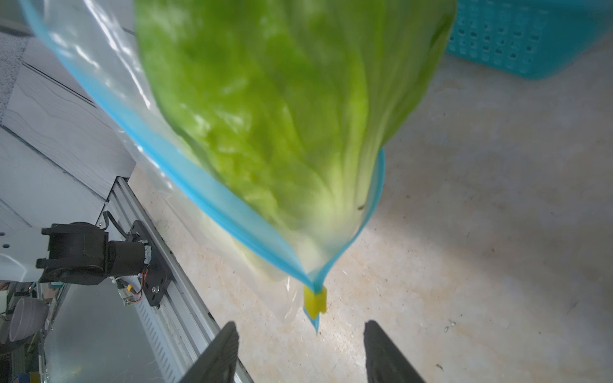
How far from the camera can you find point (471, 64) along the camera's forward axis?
211mm

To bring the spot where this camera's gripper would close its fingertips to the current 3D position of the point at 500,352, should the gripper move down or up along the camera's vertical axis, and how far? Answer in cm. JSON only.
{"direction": "down", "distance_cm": 5.8}

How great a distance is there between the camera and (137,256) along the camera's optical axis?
0.42 meters

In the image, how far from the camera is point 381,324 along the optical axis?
214 millimetres

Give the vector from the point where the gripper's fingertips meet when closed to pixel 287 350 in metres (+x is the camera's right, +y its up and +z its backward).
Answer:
(-0.018, -0.116, -0.164)

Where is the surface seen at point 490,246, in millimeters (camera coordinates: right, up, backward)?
(160, -35, -182)

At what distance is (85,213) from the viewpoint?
590 mm

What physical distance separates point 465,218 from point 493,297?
2.46 inches

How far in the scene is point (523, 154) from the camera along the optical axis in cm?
17.9

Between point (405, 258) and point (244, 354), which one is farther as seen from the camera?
point (244, 354)

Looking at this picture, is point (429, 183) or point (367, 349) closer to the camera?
point (367, 349)

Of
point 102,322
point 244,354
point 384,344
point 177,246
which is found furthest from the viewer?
point 102,322

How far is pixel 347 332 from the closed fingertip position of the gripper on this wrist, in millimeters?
161

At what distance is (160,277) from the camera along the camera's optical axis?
0.40 metres

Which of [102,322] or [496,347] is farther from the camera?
[102,322]

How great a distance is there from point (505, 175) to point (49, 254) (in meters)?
0.56

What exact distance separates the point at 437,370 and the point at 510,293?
3.36 inches

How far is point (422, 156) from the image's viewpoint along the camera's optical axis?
8.69 inches

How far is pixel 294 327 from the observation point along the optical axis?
26.1 centimetres

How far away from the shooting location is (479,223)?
188mm

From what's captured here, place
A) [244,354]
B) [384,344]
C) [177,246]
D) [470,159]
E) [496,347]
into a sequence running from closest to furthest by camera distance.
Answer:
[384,344]
[496,347]
[470,159]
[244,354]
[177,246]

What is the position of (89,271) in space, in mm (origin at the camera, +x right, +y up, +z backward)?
(-340, -101, -342)

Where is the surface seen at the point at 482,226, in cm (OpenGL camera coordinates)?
(15.7, -1.9, -18.7)

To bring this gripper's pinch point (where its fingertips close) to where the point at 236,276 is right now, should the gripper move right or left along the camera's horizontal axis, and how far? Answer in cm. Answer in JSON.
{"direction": "left", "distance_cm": 9.9}

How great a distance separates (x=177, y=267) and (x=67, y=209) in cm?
41.7

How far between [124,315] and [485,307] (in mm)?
609

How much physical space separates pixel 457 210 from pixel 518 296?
0.07 meters
